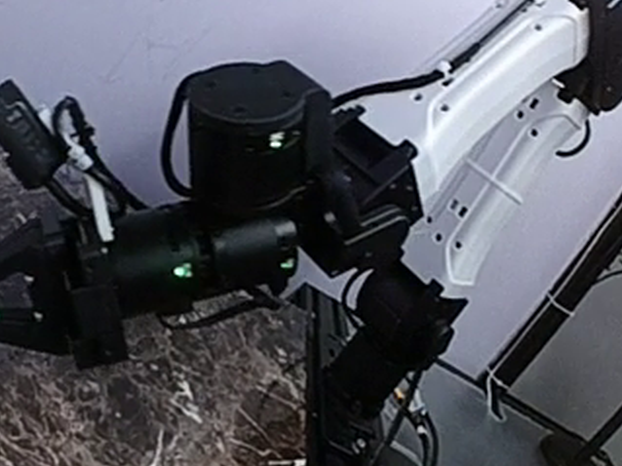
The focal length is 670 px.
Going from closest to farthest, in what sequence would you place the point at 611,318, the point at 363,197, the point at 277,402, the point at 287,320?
the point at 363,197 < the point at 277,402 < the point at 287,320 < the point at 611,318

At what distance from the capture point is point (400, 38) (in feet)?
2.389

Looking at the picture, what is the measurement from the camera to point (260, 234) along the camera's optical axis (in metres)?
0.353

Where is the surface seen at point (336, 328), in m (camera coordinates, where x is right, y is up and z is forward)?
(0.029, -0.108, 0.756)

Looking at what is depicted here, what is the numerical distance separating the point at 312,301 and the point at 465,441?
9.52 inches

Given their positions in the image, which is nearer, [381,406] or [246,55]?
[381,406]

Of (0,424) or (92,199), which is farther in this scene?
(0,424)

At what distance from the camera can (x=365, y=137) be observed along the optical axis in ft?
1.307

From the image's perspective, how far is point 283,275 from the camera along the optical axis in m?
0.372

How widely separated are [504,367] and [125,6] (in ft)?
2.146

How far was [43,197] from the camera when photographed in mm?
613

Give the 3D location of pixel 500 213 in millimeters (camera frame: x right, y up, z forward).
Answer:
(152, 16, 525)

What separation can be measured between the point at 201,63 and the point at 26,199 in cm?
26.1

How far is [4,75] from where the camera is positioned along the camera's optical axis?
0.732 metres

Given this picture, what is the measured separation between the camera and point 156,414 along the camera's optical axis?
447mm

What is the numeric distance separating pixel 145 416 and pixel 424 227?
270 millimetres

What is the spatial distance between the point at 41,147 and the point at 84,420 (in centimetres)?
18.8

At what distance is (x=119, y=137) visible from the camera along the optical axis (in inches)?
29.99

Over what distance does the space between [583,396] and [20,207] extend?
94.8 centimetres

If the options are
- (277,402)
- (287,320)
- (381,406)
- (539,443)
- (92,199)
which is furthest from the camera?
(539,443)

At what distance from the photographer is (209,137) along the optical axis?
0.306 m

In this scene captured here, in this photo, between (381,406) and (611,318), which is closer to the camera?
(381,406)

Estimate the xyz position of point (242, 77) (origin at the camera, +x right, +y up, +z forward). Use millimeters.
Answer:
(-33, 78, 328)
